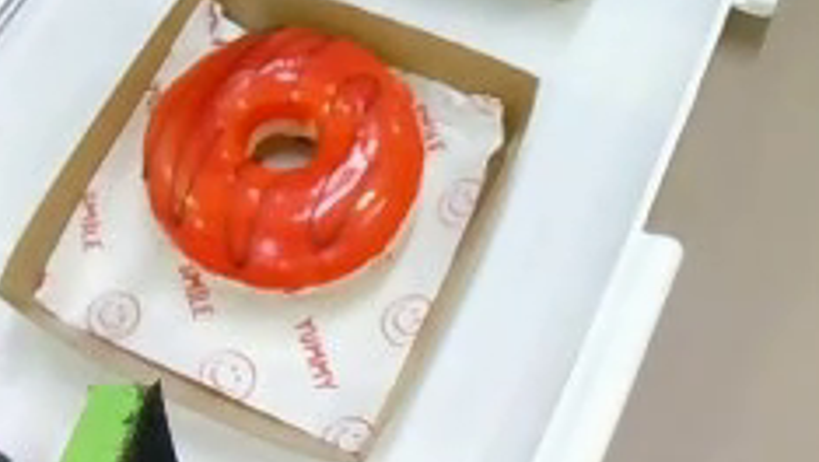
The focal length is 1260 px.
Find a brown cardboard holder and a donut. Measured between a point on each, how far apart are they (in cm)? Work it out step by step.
Brown cardboard holder: at (264, 1), depth ≈ 44.9 cm
Donut: at (257, 222), depth ≈ 39.1 cm
Gap in the image plane ≈ 7.2 cm
Depth gap = 44.9 - 39.1 = 5.8 cm
Straight-line distance = √(gap in the image plane² + depth gap²) = √(7.2² + 5.8²) = 9.2 cm
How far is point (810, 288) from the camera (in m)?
0.414
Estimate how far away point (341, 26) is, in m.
0.443
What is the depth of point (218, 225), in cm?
39.1
